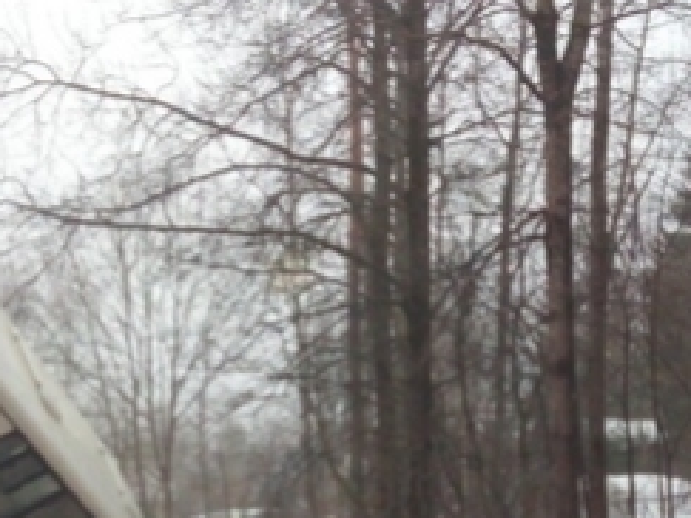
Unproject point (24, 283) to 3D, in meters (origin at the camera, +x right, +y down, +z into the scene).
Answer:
(-4.03, 0.30, 21.62)

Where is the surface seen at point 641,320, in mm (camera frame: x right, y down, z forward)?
(4035, 835, 23470)

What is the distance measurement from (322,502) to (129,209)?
1408 centimetres

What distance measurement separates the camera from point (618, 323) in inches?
938

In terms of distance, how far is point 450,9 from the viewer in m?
15.8

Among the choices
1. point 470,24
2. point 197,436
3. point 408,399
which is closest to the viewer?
point 470,24

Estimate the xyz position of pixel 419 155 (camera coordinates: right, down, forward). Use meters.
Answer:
(0.78, -1.09, 18.14)

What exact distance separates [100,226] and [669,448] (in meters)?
9.42

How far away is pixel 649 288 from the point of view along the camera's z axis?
22.7 meters

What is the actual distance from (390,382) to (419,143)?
3203 mm

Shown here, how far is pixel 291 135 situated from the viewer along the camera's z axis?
1888cm

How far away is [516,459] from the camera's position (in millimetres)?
24901

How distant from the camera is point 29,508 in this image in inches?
534

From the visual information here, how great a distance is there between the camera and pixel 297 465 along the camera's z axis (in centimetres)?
2196

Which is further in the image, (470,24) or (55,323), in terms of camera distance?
(55,323)

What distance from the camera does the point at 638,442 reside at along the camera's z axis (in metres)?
28.1

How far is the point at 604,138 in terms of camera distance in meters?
19.7

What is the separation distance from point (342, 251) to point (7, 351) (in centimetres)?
527

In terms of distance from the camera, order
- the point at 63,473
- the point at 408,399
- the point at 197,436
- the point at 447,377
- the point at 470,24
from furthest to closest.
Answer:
1. the point at 197,436
2. the point at 447,377
3. the point at 408,399
4. the point at 470,24
5. the point at 63,473

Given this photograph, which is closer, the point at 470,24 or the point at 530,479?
the point at 470,24

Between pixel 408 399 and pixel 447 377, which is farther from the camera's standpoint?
pixel 447 377

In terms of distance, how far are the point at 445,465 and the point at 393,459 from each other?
6.16ft

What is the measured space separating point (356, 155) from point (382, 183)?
54 cm
